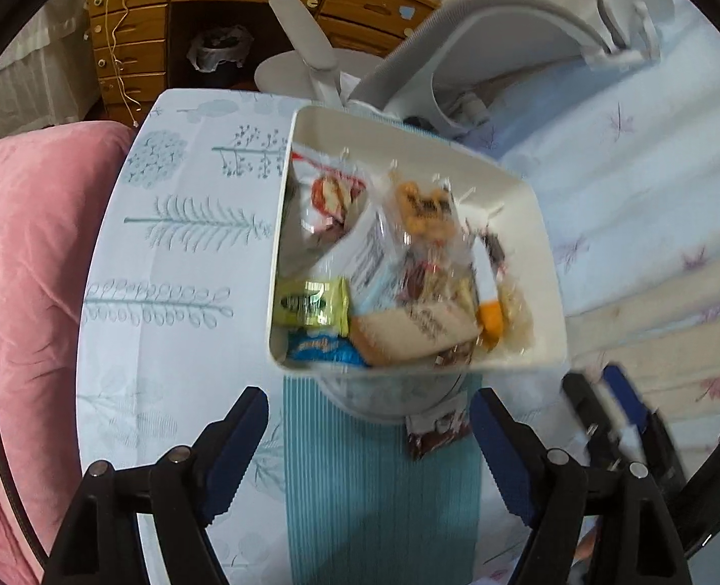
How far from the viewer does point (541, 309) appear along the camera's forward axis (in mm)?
335

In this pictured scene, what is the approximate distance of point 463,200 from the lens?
40.5 cm

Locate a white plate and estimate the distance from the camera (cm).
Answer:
(392, 398), 29.9 cm

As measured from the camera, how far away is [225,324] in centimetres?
26.1

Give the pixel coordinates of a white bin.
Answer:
(539, 231)

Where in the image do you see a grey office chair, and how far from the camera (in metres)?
(468, 54), 0.367 metres

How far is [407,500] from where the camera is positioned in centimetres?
27.0

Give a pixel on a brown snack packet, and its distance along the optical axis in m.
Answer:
[435, 431], 0.288 m

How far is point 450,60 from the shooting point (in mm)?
383

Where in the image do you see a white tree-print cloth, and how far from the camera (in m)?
(175, 272), 0.255 m

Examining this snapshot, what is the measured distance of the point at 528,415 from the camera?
362 millimetres

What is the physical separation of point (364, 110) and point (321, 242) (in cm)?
36.4

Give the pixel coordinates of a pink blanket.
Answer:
(28, 282)

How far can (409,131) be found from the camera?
0.291 meters

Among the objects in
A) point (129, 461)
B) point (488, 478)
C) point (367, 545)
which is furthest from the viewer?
point (488, 478)

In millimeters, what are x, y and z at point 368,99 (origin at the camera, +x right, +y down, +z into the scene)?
(13, -349, 488)

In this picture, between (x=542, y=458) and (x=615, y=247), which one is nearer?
(x=542, y=458)

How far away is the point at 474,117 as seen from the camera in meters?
0.521

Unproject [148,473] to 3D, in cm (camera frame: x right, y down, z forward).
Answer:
(-5.9, 4.9, 6.0)

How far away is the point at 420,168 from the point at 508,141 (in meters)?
0.412

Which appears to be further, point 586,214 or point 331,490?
point 586,214

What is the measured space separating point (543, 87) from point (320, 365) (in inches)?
28.79

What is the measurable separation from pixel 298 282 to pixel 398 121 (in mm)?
420
